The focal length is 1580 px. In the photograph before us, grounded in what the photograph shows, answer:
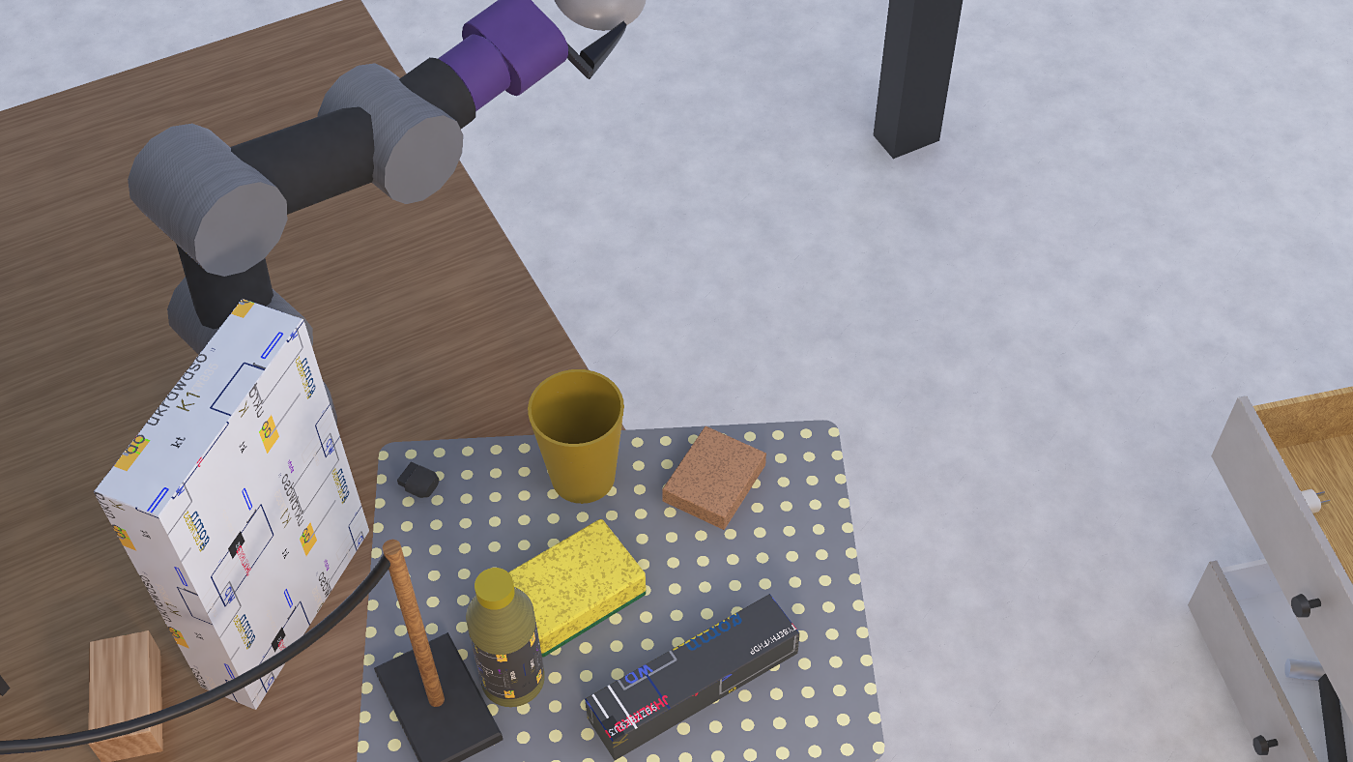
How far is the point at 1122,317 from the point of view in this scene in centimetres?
272.8

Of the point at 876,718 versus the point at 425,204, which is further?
the point at 425,204

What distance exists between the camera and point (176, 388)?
1159mm

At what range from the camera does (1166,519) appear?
247.8cm

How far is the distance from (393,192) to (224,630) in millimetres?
389

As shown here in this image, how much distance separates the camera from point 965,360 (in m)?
2.67

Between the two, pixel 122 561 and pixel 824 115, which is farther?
pixel 824 115

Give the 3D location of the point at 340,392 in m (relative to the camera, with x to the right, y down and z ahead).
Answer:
(-0.327, 0.011, 1.535)

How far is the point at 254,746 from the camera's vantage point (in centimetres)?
131.2

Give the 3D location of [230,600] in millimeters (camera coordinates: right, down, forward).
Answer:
(-347, 171, 1228)

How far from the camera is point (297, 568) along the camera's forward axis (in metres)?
1.32

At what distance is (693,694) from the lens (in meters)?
1.29

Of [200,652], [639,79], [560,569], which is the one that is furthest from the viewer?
[639,79]

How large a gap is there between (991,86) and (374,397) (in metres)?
1.90

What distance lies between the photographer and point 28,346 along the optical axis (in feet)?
5.17

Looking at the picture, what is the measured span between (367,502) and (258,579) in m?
0.21

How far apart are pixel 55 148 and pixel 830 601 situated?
1003mm
